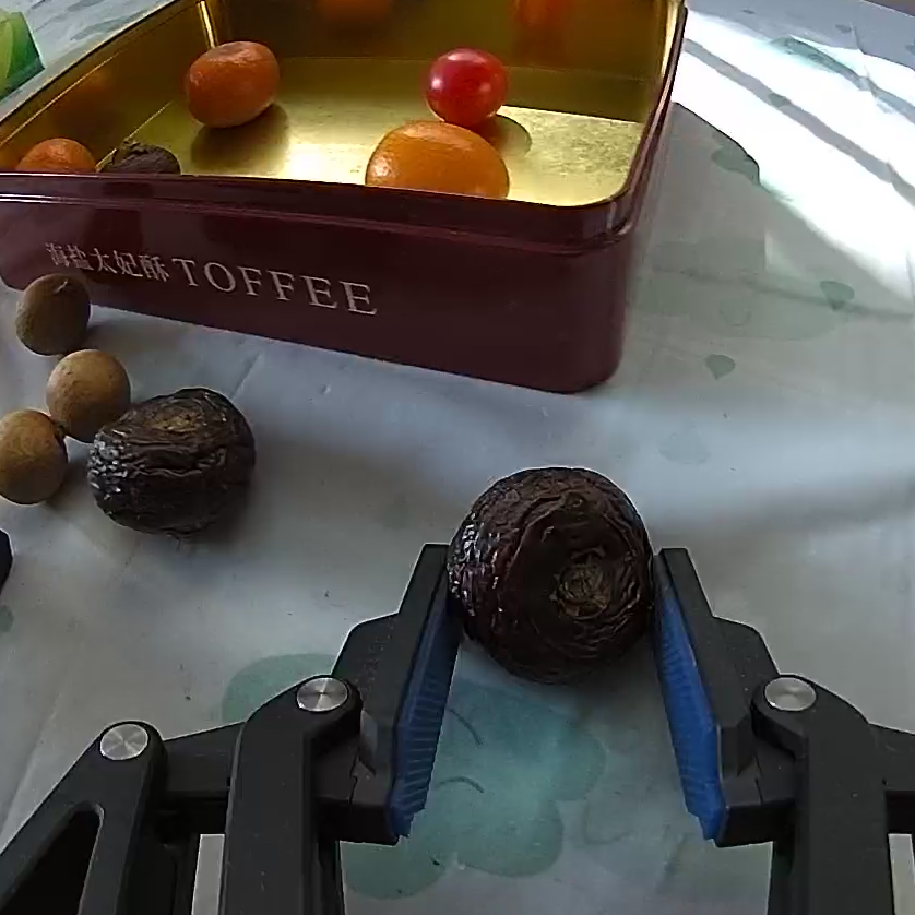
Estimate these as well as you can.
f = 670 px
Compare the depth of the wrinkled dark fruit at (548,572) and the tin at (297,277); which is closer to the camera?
wrinkled dark fruit
